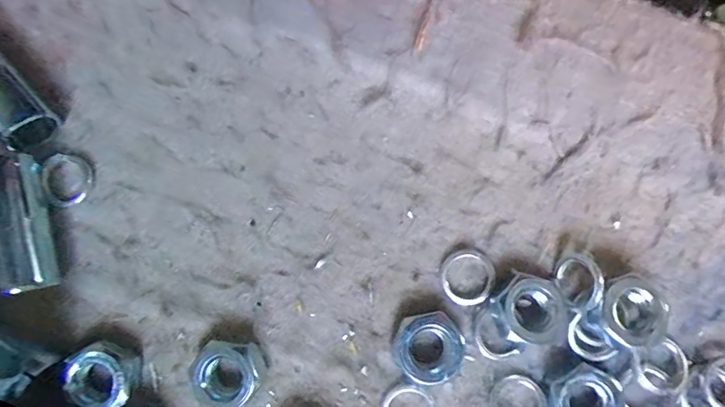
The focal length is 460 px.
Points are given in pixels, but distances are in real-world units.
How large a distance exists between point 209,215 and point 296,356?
4.3 centimetres

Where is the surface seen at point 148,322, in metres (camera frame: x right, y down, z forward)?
(-0.055, 0.031, 0.118)

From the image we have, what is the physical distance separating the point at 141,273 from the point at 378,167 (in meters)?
0.067

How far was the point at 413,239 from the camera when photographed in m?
0.119

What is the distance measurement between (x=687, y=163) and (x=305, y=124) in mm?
97

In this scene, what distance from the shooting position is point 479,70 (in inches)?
4.62

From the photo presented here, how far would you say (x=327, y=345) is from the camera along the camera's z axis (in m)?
0.116

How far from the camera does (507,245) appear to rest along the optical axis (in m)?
0.119

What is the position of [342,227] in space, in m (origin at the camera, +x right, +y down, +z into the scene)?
(-0.005, 0.006, 0.120)

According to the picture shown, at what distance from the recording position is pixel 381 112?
0.120m

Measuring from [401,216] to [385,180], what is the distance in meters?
0.010

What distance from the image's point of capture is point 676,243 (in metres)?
0.116

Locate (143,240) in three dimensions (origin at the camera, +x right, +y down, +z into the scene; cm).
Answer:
(-5.7, 1.0, 11.9)

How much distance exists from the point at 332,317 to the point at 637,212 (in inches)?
3.24

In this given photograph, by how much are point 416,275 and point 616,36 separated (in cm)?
8.0

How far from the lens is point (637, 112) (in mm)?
115

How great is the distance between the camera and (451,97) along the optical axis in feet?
0.386

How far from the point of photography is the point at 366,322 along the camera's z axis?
11.7 cm
